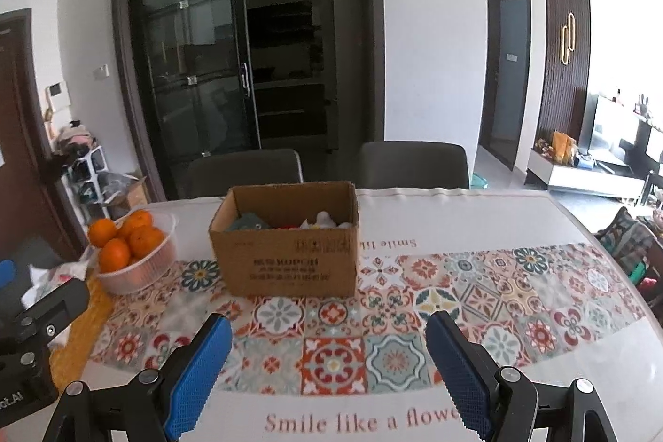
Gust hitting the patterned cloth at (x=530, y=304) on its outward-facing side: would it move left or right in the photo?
left

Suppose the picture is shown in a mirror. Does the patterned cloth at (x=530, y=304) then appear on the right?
no

